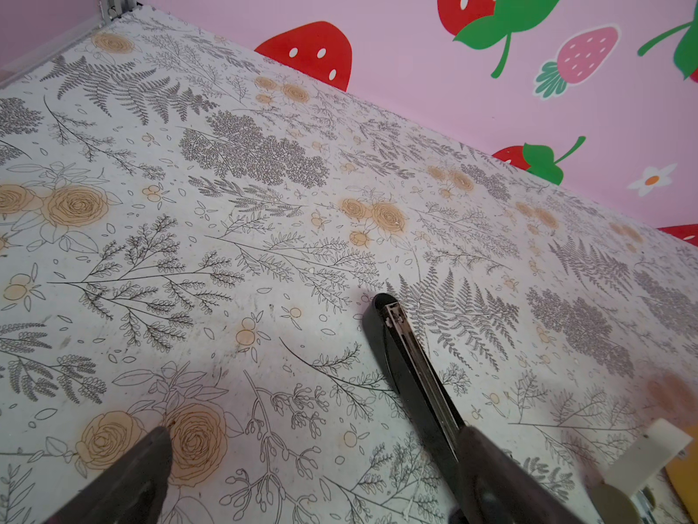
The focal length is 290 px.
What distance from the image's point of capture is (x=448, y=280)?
316 millimetres

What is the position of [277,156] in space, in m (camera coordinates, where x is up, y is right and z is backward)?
(0.108, -0.081, -0.322)

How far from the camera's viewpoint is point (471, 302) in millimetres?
310

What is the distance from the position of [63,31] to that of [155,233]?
1.191 ft

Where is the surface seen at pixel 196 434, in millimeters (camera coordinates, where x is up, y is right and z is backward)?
(-93, -88, -156)

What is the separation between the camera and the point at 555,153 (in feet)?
1.882

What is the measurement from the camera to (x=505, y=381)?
0.270 m

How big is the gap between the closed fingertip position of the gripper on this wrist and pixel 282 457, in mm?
98

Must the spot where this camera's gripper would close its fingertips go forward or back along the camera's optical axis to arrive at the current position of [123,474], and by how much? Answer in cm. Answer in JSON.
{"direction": "back", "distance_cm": 2.6}

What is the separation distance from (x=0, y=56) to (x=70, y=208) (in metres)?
0.252

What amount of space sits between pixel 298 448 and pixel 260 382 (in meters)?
0.045

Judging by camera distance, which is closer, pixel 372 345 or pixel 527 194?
pixel 372 345

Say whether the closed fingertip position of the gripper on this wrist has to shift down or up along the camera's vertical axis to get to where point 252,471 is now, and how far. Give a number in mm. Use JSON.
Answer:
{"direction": "down", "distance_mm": 57}

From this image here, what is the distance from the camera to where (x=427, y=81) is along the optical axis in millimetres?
495

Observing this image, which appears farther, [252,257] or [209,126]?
[209,126]

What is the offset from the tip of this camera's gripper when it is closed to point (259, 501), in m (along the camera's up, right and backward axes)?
(-0.069, -0.038, -0.061)

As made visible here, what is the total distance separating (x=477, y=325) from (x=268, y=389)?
0.684 feet

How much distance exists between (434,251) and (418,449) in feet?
0.616

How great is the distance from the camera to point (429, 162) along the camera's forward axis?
1.455 feet

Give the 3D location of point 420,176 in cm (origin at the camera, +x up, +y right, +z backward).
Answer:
(10.6, 9.4, -41.3)

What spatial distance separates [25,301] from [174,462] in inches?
5.09

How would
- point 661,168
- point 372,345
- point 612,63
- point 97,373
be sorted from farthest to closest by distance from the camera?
point 661,168, point 612,63, point 372,345, point 97,373

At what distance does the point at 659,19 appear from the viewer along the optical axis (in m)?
0.445

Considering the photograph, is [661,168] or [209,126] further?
[661,168]

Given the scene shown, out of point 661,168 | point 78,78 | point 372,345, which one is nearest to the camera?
point 372,345

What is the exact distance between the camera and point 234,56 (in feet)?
1.334

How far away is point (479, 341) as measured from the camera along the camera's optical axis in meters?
0.284
